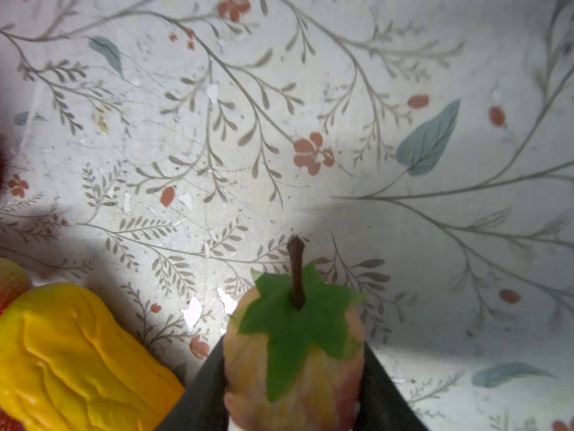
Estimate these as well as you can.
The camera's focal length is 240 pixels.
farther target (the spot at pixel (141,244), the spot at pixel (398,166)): The spot at pixel (141,244)
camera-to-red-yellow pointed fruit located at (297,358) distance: 6.8 centimetres
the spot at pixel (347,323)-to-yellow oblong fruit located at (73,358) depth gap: 4.2 centimetres
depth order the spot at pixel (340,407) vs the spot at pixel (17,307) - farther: The spot at pixel (17,307)
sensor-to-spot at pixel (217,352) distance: 8.3 centimetres
